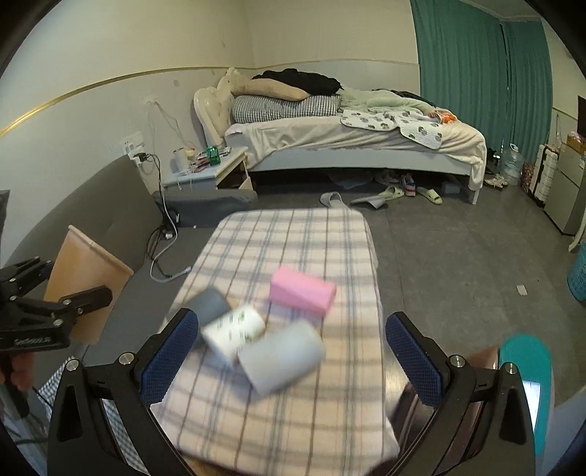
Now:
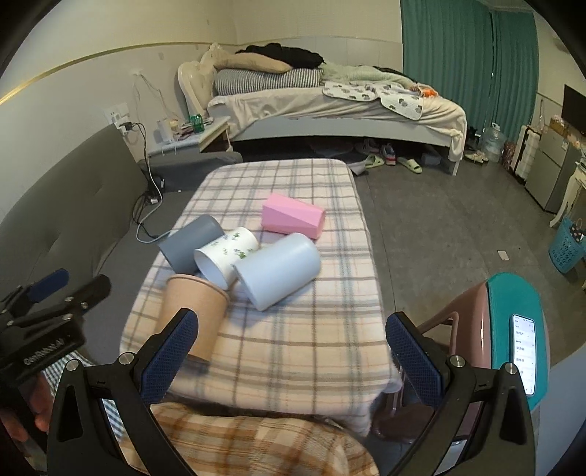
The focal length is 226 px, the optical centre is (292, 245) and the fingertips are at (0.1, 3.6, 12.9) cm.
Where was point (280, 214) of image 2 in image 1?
[288, 292]
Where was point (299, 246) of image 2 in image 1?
[303, 339]
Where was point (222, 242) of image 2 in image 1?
[227, 326]
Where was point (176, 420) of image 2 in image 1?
out of view
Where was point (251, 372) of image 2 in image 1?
[252, 446]
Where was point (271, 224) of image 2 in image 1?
[279, 299]
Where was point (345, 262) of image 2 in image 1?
[352, 344]
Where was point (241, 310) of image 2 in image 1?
[246, 386]
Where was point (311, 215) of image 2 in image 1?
[321, 295]
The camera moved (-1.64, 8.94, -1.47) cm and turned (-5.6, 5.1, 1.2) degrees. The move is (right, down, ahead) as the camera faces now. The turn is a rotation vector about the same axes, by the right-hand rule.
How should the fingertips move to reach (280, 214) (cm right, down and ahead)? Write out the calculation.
In image 1: (288, 292)
Lens distortion: small
Corrected for the turn = (288, 292) rotated by (5.6, -5.1, -1.2) degrees = (269, 270)
Disparity in y = 270 - 214 = 56 px
Pixels from centre = 270 - 245 = 25 px
Depth = (focal length * move down - pixels from centre * move ahead) / disparity = (226 * 8.94 - 25 * (-1.47)) / 56 = (2020.44 - (-36.75)) / 56 = 2057.19 / 56 = 36.7 cm
Right of the camera = (x - centre x) * depth / focal length = (280 - 292) * 36.7 / 226 = -1.9 cm
Down from the camera = (y - centre y) * depth / focal length = (214 - 245) * 36.7 / 226 = -5.0 cm
From the fingertips = (right, down, depth) - fingertips = (-1.9, -5.0, 36.7) - (0.1, 3.6, 12.9) = (-2.0, -8.6, 23.8) cm
Would closing now pinch that exact spot? no
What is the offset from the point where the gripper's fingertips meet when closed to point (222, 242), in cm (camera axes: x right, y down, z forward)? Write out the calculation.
In image 1: (227, 326)
Lens distortion: too large to triangulate
Depth by eye ≈ 30.8 cm
Right of the camera ≈ -9.8 cm
Down from the camera ≈ -0.3 cm
From the fingertips = (right, down, depth) - fingertips = (-9.8, -0.3, 30.8) - (0.1, 3.6, 12.9) = (-9.9, -3.9, 17.9) cm
Would closing now pinch that exact spot? no
